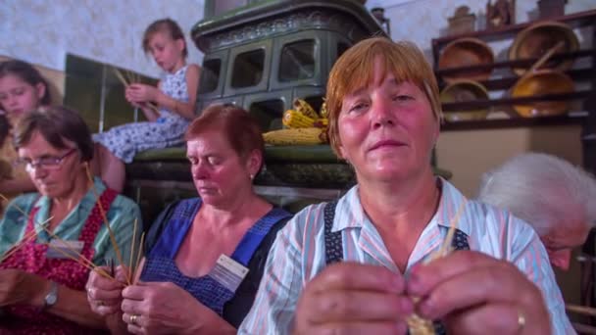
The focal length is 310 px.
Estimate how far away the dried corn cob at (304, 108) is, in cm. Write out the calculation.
Opposite edges: (293, 102), (319, 116)
Physical span ≈ 12.4 cm
Apparent span = √((319 - 293)² + (116 - 102)²) = 30 px
Depth = focal length · physical span / apparent span = 310 · 12.4 / 30 = 128.1 cm
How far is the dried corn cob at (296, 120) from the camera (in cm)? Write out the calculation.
Opposite edges: (282, 119), (315, 120)
Physical span ≈ 13.3 cm
Apparent span = √((315 - 282)² + (120 - 119)²) = 33 px
Depth = focal length · physical span / apparent span = 310 · 13.3 / 33 = 124.9 cm
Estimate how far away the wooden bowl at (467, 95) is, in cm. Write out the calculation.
Opposite edges: (440, 97), (489, 97)
Physical span ≈ 32.5 cm
Apparent span = 489 - 440 = 49 px
Depth = focal length · physical span / apparent span = 310 · 32.5 / 49 = 205.6 cm
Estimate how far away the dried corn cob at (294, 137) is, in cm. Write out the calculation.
Opposite edges: (262, 137), (326, 135)
Physical span ≈ 24.5 cm
Apparent span = √((326 - 262)² + (137 - 135)²) = 64 px
Depth = focal length · physical span / apparent span = 310 · 24.5 / 64 = 118.7 cm
